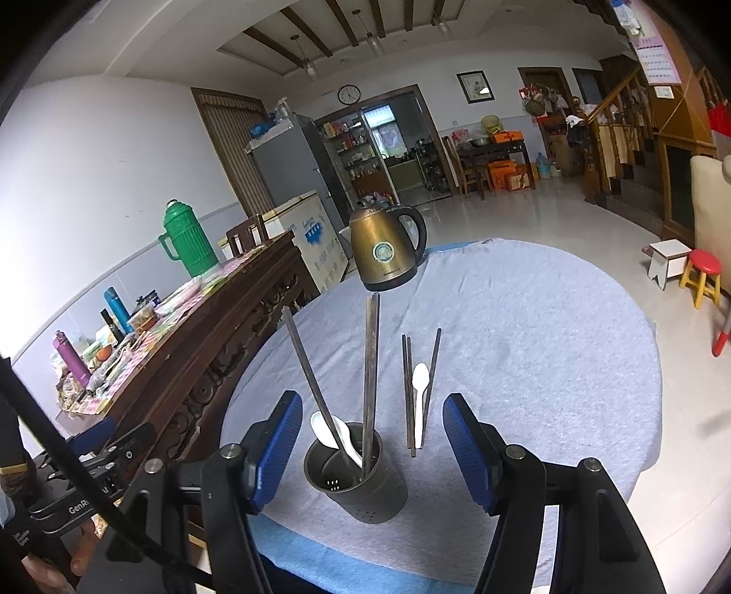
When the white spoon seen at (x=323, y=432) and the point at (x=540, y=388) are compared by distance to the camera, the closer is the white spoon seen at (x=323, y=432).
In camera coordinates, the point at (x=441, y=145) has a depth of 377 centimeters.
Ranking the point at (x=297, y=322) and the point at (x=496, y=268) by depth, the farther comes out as the point at (x=297, y=322).
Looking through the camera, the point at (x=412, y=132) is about 394 centimeters away.
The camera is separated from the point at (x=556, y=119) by 297 centimeters.
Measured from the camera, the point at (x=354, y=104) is 350 centimeters away.
